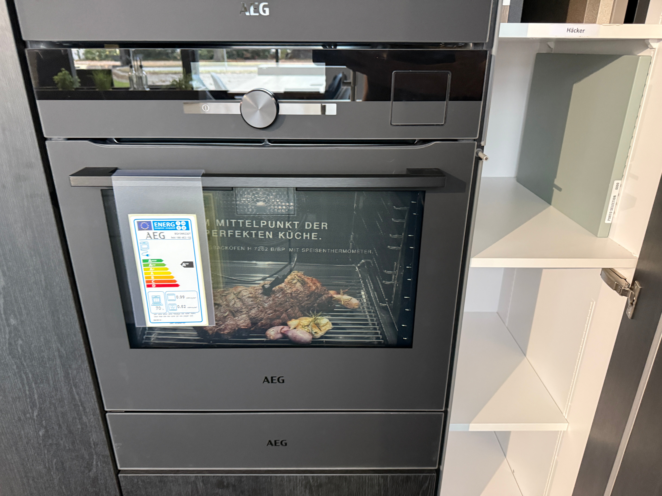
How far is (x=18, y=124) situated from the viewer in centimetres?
67

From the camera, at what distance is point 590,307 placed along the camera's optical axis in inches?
36.4

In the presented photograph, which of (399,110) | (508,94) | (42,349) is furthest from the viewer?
(508,94)

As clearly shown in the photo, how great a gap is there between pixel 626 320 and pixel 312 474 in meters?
0.66

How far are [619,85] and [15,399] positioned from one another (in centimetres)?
125

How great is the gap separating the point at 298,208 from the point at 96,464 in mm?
671

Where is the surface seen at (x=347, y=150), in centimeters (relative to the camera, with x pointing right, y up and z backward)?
(3, 15, -69)

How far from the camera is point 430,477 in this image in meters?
0.92

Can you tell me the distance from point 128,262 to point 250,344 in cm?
26

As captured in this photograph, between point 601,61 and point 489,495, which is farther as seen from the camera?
point 489,495

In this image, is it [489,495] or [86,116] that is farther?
[489,495]

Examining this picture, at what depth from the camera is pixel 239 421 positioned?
0.87m

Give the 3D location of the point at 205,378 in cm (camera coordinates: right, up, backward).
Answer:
(-24, -25, -84)

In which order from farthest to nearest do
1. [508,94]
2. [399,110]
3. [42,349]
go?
[508,94]
[42,349]
[399,110]

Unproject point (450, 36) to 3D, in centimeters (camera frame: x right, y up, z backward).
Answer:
(17, 30, -64)

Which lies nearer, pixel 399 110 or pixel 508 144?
pixel 399 110

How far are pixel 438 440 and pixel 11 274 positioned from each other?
84 centimetres

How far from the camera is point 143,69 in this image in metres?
0.65

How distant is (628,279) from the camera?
80 cm

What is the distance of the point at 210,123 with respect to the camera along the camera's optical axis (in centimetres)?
68

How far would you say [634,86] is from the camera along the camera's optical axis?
30.1 inches

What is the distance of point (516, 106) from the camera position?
45.1 inches

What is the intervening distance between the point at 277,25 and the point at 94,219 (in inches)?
16.4
